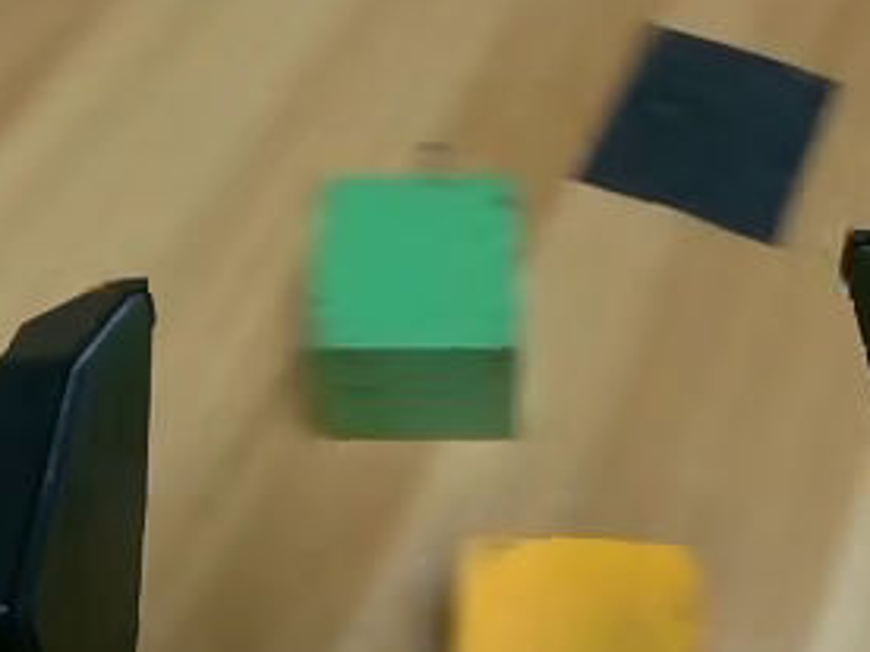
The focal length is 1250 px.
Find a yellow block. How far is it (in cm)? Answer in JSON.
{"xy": [578, 628], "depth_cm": 19.9}
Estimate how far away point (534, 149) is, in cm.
29.7
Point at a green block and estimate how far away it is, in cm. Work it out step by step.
Location: (417, 250)
Edge pixels: (414, 174), (414, 439)
Apparent size = 439 - 174 = 265 px
Actual size ≈ 5.4 cm
Depth = focal length * actual size / apparent size = 1250 * 5.4 / 265 = 25.5 cm
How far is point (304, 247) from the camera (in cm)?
28.6
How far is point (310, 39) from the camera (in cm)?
32.2
